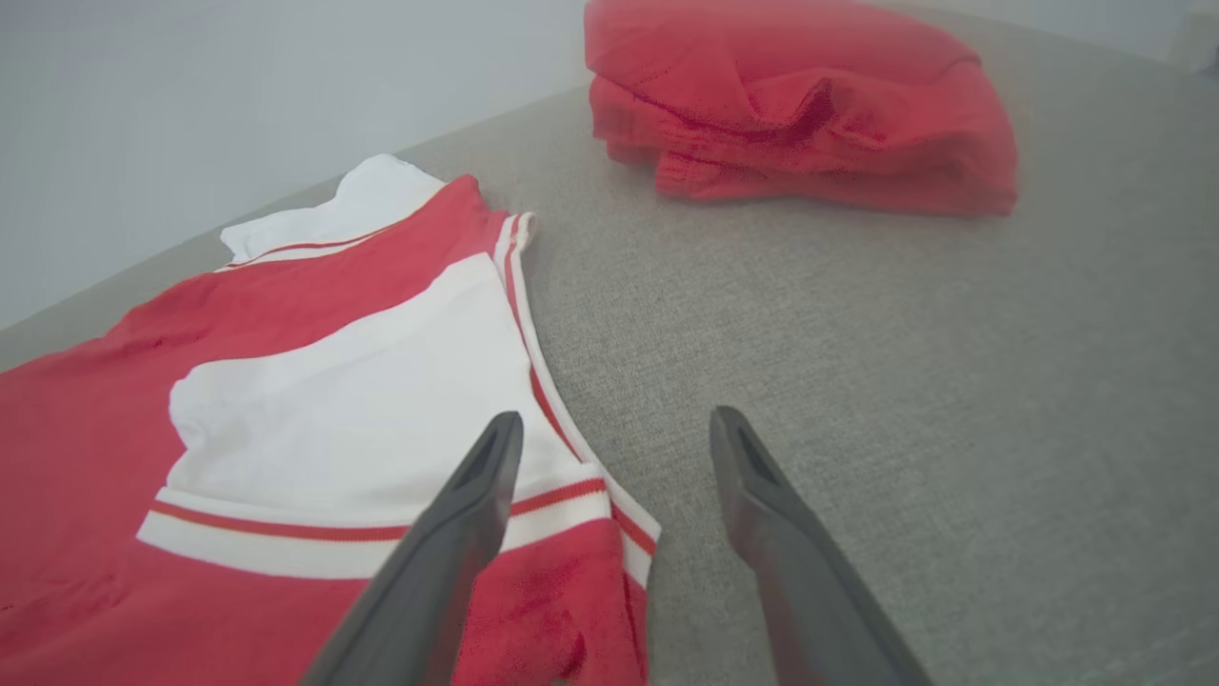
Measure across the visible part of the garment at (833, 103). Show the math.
True size ≈ 14.8 cm
Endpoints: (591, 89), (1005, 113)
Size in the image = √((1005 − 591)² + (113 − 89)²) = 415 px
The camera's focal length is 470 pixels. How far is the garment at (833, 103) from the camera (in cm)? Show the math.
Distance from the camera = focal length × true size / size in the image = 470 × 14.8 / 415 = 16.8 cm
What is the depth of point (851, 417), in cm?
12.8
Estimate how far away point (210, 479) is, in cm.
15.3
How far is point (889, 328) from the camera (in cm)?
14.4
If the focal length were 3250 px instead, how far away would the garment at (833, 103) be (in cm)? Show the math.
Distance from the camera = focal length × true size / size in the image = 3250 × 14.8 / 415 = 115.9 cm
